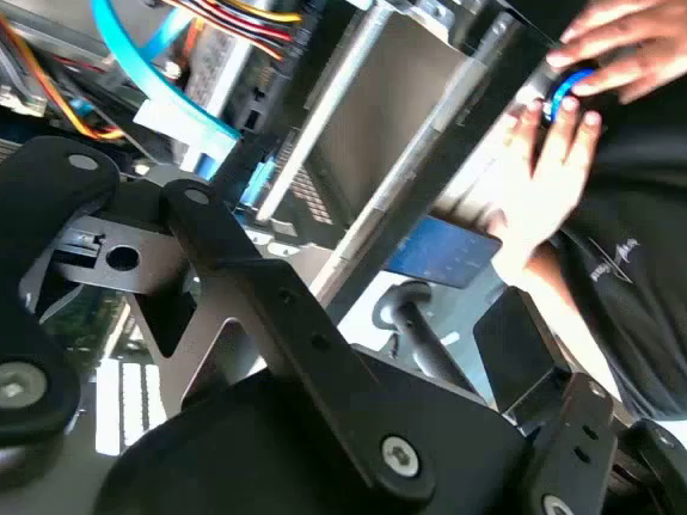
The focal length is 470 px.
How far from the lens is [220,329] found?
85 millimetres

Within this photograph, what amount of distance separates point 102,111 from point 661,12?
1.253 feet

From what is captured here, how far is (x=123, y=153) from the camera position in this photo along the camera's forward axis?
1.063ft

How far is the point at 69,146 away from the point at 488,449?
99mm

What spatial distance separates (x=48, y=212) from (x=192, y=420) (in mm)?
43

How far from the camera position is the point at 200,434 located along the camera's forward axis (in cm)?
6.2

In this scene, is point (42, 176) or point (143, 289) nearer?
point (42, 176)

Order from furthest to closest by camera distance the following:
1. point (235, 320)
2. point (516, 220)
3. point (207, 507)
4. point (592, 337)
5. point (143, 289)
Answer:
1. point (592, 337)
2. point (516, 220)
3. point (143, 289)
4. point (235, 320)
5. point (207, 507)

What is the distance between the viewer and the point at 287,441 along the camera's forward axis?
0.066 meters

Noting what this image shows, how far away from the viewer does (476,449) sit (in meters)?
0.079

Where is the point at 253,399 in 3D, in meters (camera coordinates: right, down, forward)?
(-0.013, 0.021, 0.070)

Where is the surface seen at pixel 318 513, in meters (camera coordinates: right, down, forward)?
(-0.003, 0.032, 0.059)

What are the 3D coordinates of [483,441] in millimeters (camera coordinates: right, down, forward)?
(24, 32, 81)

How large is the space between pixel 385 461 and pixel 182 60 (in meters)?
0.293

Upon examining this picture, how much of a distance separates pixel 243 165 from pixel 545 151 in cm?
32.2

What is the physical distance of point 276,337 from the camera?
0.073m

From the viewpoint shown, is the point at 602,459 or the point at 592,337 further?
the point at 592,337

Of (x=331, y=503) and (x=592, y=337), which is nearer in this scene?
(x=331, y=503)

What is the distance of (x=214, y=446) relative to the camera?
6.1 centimetres

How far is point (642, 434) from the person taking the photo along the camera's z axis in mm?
105

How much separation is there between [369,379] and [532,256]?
16.95 inches

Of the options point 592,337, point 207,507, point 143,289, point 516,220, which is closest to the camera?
point 207,507

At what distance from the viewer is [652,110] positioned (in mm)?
391
